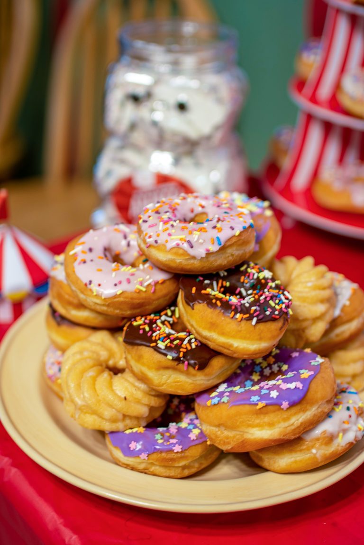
Relative to the pink frosted donut at (x=195, y=233), the glass candy jar at (x=170, y=116) is further back by 33.4 cm.
The chocolate frosted donut at (x=172, y=355) appears at a camera distance of 60.6 cm.
In terms of distance to the camera, between pixel (x=345, y=156) and the purple frosted donut at (x=267, y=400) the larger belongs to pixel (x=345, y=156).
Given pixel (x=222, y=338) and pixel (x=348, y=333), the farther one from the lens is pixel (x=348, y=333).
The straight-line distance between the pink frosted donut at (x=195, y=233) and pixel (x=345, y=156) is 51.8 cm.
The distance from the camera to pixel (x=233, y=252) is 63.0 cm.
